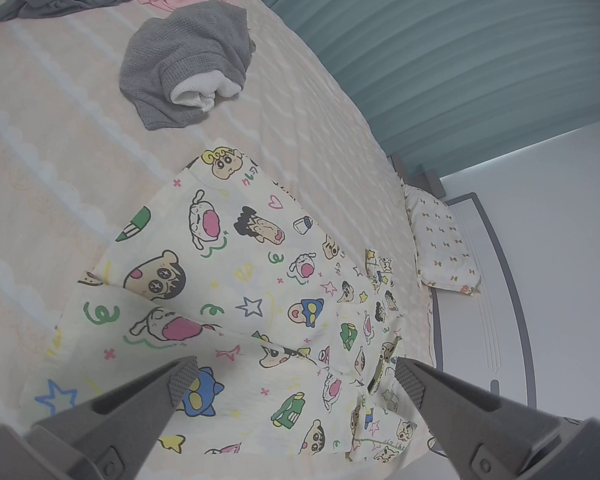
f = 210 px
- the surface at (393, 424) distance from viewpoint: 27.0cm
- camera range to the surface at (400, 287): 60.6cm
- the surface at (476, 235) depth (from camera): 109.0cm
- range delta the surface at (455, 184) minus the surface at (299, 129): 99.3cm
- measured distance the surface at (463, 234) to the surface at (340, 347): 130.8cm
